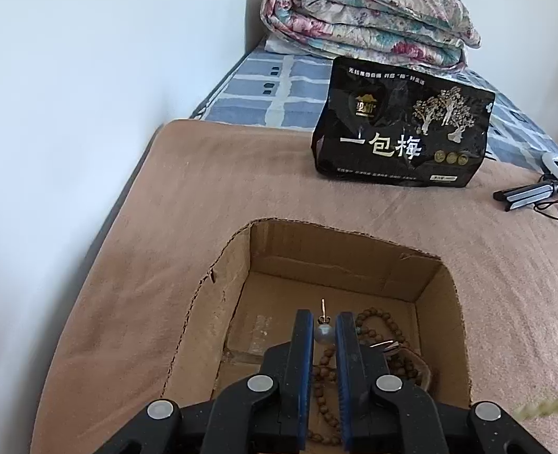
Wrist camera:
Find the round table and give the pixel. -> I don't see a round table.
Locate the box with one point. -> x=237, y=275
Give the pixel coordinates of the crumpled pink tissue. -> I don't see a crumpled pink tissue.
